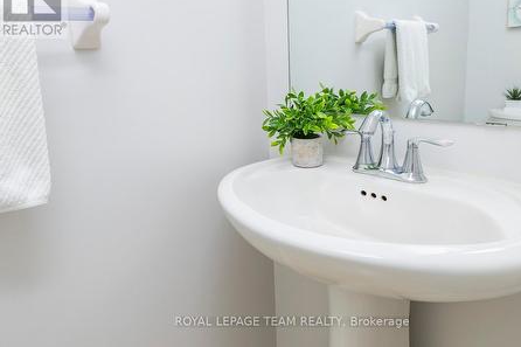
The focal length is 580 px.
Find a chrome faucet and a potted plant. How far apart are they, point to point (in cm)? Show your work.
Chrome faucet: pixel (388, 152), depth ≈ 108.0 cm
Potted plant: pixel (314, 122), depth ≈ 112.7 cm
Gap across the image ≈ 14.9 cm
Depth gap = 112.7 - 108.0 = 4.7 cm
Distance = √(gap across the image² + depth gap²) = √(14.9² + 4.7²) = 15.6 cm
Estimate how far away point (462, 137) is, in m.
1.044
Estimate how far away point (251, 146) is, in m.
1.307
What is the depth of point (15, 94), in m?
0.889
